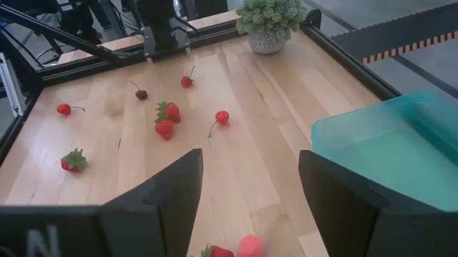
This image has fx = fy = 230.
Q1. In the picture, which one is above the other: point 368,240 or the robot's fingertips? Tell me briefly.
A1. In the picture, the robot's fingertips are above point 368,240.

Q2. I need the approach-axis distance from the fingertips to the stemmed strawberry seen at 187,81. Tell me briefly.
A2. 426 millimeters more.

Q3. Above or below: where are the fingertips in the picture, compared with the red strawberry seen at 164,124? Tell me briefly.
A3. The fingertips appear below the red strawberry seen at 164,124 in the picture.

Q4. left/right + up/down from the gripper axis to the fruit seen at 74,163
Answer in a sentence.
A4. You'd move 269 millimeters left and 136 millimeters down.

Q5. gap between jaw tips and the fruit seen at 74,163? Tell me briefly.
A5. Close to 387 millimeters.

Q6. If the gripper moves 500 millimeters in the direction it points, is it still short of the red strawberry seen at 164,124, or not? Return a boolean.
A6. False

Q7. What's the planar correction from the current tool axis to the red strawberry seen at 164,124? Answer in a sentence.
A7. Move 124 millimeters left and 85 millimeters down.

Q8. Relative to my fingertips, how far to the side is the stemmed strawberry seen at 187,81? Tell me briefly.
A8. From here, 103 millimeters left.

